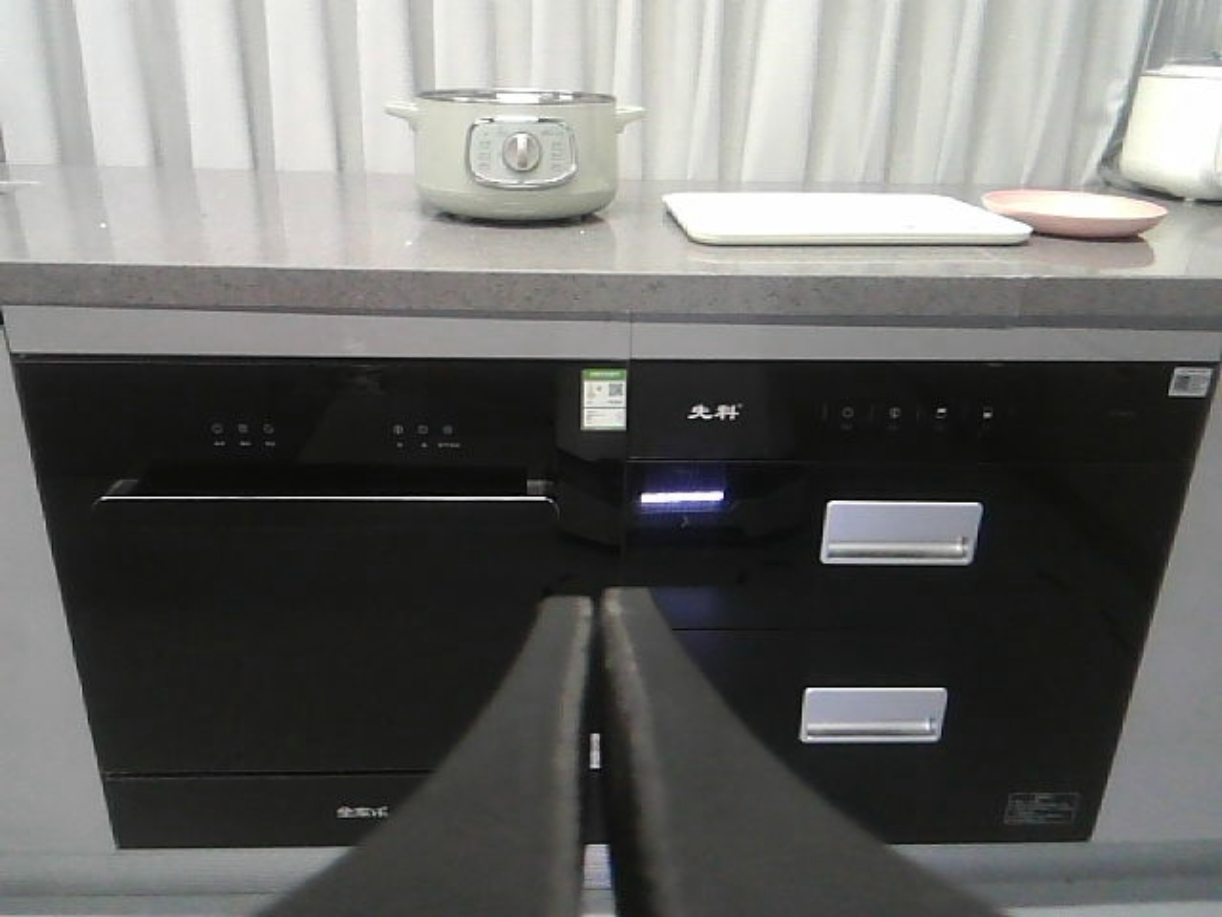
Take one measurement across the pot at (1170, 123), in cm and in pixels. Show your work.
Physical span ≈ 17.3 cm
Endpoints: (1170, 65), (1170, 191)
Span in pixels = 191 − 65 = 126 px
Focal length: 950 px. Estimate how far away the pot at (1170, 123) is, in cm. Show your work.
Distance from the camera = focal length × physical span ÷ span in pixels = 950 × 17.3 ÷ 126 = 130.4 cm
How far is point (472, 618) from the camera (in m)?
1.027
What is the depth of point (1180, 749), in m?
1.126
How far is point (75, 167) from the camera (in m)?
1.440
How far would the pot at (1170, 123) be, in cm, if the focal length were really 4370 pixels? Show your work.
Distance from the camera = focal length × physical span ÷ span in pixels = 4370 × 17.3 ÷ 126 = 600.0 cm
